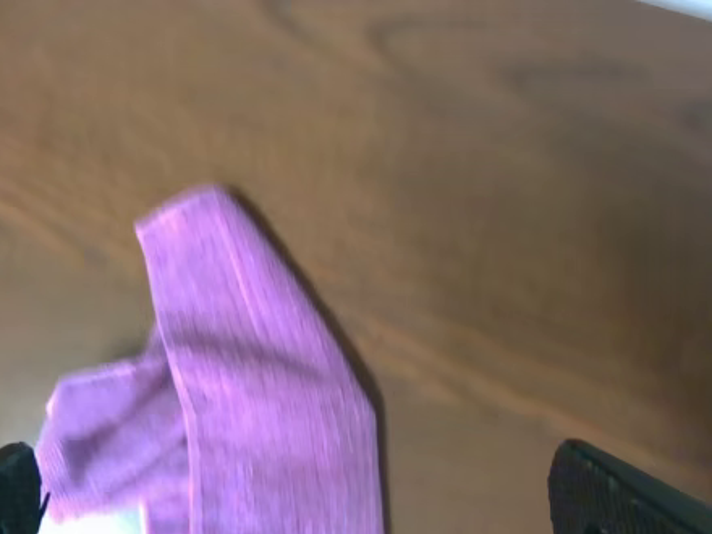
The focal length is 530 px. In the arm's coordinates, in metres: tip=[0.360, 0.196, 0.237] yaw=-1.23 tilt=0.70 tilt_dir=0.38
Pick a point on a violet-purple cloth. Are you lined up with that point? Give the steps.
Violet-purple cloth: pixel (214, 431)
Where the gripper would land if lowered straight down: (298, 447)
Error right in the picture ≈ -0.054 m
Error up in the picture ≈ 0.010 m
Picture right, in the arm's axes = (cos(yaw), sin(yaw)) = (cos(-1.23), sin(-1.23)) = (0.334, -0.942)
Picture up, in the arm's axes = (-sin(yaw), cos(yaw)) = (0.942, 0.334)
Move = error right × picture right + error up × picture up = -0.054 × (0.334, -0.942) + 0.010 × (0.942, 0.334) = (-0.009, 0.054) m
New position = tip + move = (0.360, 0.196) + (-0.009, 0.054) = (0.351, 0.250) m
Distance to move = √((-0.009)² + 0.054²) = 0.055 m
Lined up (within 0.02 m)? 0.055 ≥ 0.02, so no
